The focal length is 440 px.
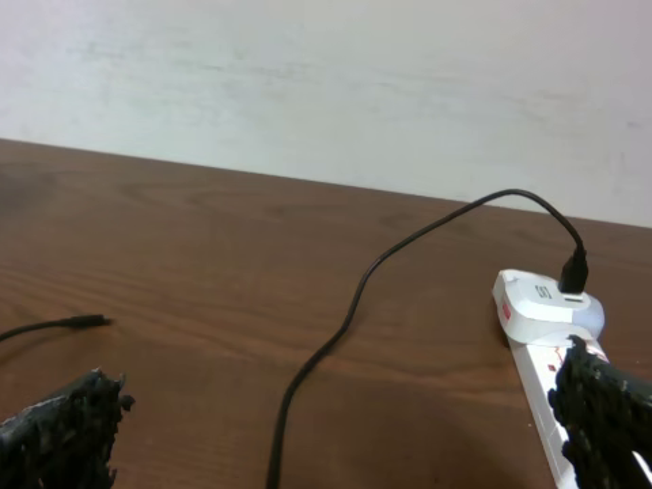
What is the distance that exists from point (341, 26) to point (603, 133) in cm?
33.6

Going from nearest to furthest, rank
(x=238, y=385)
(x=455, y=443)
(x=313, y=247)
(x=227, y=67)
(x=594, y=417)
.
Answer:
1. (x=594, y=417)
2. (x=455, y=443)
3. (x=238, y=385)
4. (x=313, y=247)
5. (x=227, y=67)

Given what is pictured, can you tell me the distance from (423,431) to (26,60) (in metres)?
0.676

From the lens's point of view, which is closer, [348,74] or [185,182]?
[348,74]

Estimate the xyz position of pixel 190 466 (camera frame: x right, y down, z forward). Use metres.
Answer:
(-0.078, 0.128, 0.251)

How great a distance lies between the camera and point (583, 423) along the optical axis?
0.282 ft

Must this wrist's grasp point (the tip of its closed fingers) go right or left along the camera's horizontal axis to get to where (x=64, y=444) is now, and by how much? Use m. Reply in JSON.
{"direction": "left", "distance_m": 0.045}

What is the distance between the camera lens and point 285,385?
307 mm

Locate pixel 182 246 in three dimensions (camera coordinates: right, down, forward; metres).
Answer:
(-0.146, 0.002, 0.448)

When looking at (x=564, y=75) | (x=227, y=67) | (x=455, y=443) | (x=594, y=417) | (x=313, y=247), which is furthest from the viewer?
(x=227, y=67)

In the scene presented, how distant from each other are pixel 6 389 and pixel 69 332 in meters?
0.057

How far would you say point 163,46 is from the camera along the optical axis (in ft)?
1.819

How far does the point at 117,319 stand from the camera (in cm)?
34.9

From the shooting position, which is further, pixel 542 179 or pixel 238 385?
pixel 542 179

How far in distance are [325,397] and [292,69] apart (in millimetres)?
403

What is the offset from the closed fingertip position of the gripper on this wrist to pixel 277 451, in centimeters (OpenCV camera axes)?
(-2.8, 8.9, 16.8)

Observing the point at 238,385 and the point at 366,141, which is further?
the point at 366,141

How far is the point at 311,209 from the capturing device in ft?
1.766

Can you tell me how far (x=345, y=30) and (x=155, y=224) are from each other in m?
0.312

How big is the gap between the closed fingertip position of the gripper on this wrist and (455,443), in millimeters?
219

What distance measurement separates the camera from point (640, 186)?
548 mm

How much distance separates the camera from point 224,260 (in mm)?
432

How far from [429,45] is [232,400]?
1.427ft

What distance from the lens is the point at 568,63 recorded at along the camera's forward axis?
0.494 meters

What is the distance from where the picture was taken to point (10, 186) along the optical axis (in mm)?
531

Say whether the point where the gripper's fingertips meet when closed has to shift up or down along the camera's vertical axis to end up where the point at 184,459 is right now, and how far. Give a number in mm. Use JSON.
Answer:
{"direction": "down", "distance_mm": 91}

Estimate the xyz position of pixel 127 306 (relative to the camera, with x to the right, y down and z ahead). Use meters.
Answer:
(-0.166, 0.051, 0.364)
